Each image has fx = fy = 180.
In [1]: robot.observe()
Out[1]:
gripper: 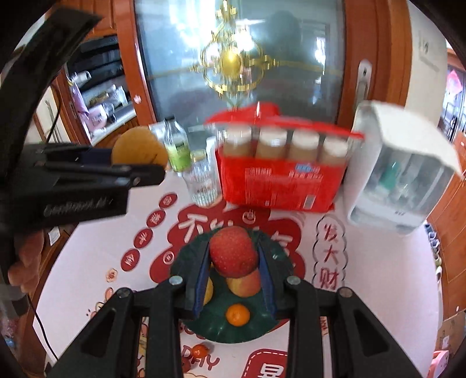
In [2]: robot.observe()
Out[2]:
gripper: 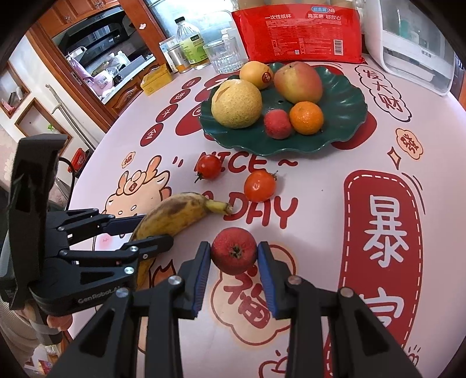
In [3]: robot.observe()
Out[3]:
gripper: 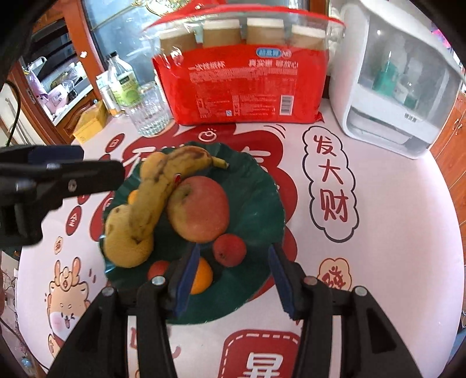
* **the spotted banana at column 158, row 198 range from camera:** 6.2 in.
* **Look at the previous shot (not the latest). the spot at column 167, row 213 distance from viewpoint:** 6.3 in.
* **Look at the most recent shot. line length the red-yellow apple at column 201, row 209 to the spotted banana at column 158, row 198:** 1.7 in.
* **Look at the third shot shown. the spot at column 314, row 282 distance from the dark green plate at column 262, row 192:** 5.5 in.
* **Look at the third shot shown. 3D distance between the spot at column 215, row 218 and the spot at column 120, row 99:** 17.0 in.
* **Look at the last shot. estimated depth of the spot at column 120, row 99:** 13.3 in.
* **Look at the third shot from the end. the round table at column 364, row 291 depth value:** 10.3 in.
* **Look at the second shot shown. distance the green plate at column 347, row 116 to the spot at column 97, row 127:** 60.9 in.
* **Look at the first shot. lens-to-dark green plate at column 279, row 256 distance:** 12.9 in.
